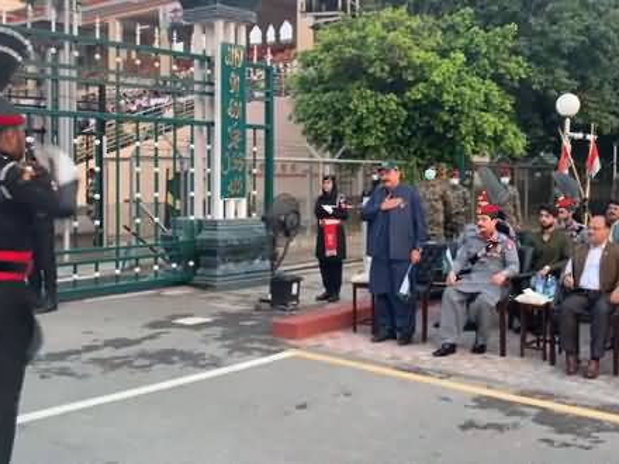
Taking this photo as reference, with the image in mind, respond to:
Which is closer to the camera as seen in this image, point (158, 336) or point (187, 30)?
point (158, 336)

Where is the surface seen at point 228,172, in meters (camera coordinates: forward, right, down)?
(11.87, -1.07, -0.79)

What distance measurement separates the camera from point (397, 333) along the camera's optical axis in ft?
27.5

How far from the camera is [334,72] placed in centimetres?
1571

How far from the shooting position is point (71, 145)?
1368 centimetres

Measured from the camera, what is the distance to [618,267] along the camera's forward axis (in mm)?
7161

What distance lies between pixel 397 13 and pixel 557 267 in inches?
356

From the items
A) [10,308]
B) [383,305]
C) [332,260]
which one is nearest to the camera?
[10,308]

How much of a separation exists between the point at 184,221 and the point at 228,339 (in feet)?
11.9

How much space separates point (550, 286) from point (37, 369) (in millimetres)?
4407

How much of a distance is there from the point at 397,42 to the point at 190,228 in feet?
17.6

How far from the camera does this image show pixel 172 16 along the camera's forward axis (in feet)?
76.5

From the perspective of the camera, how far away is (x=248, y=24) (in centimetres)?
1226

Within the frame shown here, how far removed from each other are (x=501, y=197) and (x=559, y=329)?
61.0 inches

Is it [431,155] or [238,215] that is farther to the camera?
[431,155]

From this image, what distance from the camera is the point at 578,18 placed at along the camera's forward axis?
775 inches

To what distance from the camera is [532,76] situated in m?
19.3

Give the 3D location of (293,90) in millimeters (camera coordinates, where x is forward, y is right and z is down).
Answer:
(17773, -319, -2792)

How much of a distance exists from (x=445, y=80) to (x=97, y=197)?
6.37 m

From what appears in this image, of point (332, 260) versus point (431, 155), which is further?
point (431, 155)

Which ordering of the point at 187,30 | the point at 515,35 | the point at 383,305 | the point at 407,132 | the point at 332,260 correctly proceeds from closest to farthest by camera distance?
the point at 383,305, the point at 332,260, the point at 407,132, the point at 515,35, the point at 187,30

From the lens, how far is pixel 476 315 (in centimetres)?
792

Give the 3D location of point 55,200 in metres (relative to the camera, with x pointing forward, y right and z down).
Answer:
(4.11, -1.15, -0.14)
